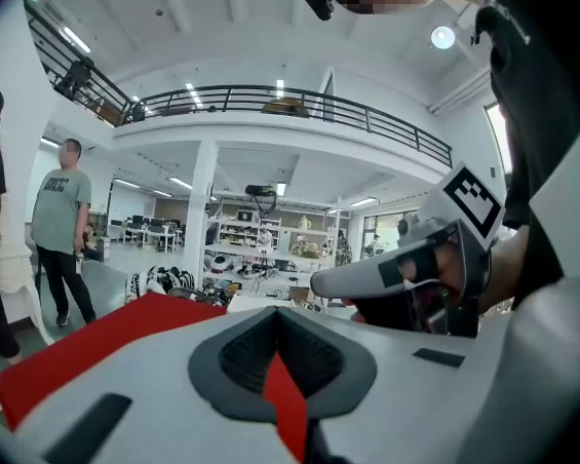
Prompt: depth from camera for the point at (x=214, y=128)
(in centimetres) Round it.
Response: 198 cm

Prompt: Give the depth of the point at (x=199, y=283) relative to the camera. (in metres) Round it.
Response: 2.07 m

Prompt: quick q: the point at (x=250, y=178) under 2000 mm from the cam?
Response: no

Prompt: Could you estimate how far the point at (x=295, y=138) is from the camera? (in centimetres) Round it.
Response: 211 cm

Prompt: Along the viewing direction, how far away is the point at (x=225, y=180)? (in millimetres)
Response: 4614 mm

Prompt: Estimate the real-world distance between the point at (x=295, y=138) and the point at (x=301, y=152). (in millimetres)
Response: 245 mm

